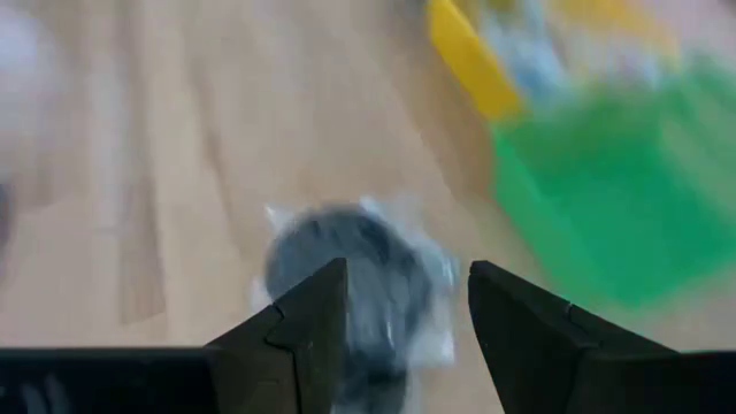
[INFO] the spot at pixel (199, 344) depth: 8.1 inches
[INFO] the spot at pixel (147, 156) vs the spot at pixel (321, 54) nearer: the spot at pixel (147, 156)
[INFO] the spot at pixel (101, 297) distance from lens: 8.6 inches
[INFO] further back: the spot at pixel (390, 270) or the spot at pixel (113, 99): the spot at pixel (113, 99)
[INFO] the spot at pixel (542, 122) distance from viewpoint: 8.1 inches
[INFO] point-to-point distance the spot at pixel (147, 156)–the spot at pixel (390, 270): 7.8 inches
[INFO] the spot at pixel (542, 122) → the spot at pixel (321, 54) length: 8.0 inches
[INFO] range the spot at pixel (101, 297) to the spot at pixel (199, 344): 2.8 inches
